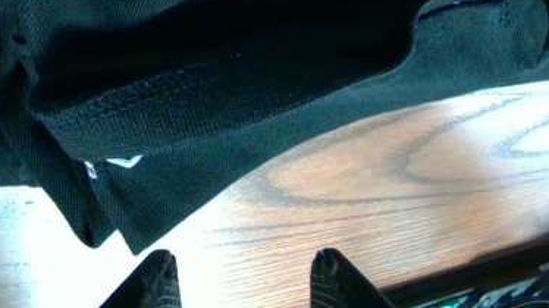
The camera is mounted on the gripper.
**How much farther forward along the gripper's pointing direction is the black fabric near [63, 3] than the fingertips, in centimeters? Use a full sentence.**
Measured along the approach axis, the fingertips are short of the black fabric by 6.5 cm.

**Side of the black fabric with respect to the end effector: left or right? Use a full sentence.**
Relative to my fingers, the black fabric is on my left.

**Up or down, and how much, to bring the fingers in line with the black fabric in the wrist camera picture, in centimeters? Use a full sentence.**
Viewed through the wrist-mounted camera, the black fabric is displaced vertically from the gripper's boresight by 3.8 cm up.

